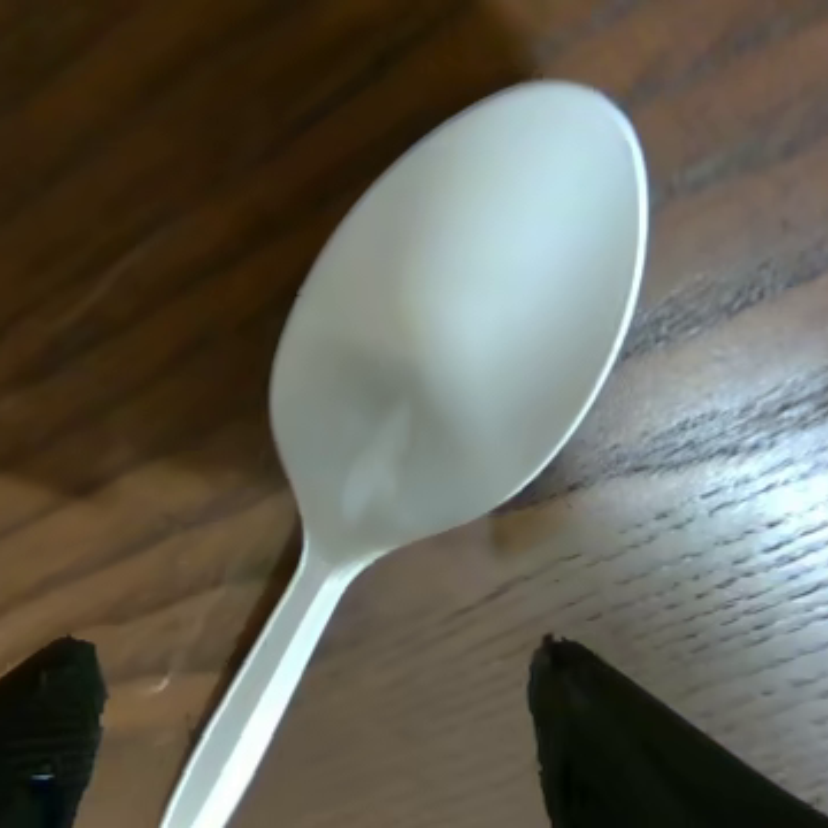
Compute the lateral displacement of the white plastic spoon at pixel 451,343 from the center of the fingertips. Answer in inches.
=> right by 0.7 in
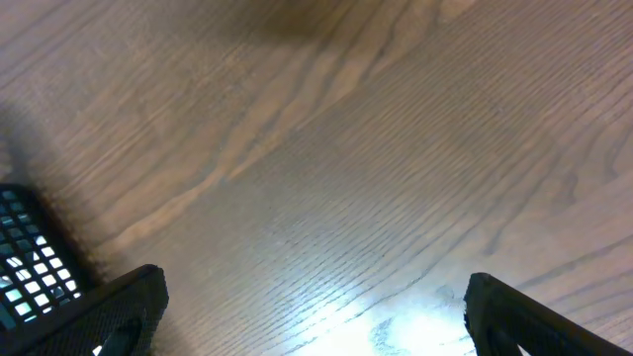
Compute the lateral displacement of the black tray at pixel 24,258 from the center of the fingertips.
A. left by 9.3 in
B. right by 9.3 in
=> A
